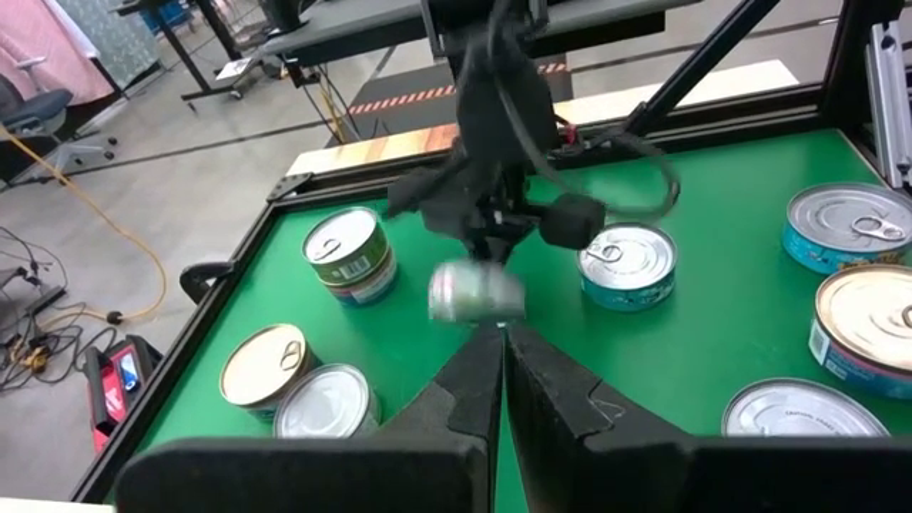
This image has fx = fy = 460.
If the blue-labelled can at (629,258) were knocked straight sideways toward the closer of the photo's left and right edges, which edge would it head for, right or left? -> right
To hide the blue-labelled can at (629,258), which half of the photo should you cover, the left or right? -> right
